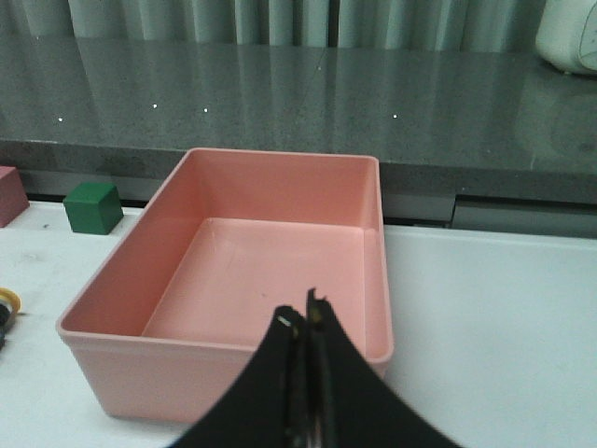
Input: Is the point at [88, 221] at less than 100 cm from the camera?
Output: yes
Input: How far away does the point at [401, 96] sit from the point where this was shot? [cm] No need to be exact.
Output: The camera is 79 cm from the point at [401, 96].
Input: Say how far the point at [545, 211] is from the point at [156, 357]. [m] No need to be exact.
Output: About 0.50 m, straight-line.
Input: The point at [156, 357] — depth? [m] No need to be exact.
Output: That's 0.32 m.
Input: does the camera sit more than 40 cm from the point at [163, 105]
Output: yes
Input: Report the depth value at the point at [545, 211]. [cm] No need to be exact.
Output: Close to 59 cm.
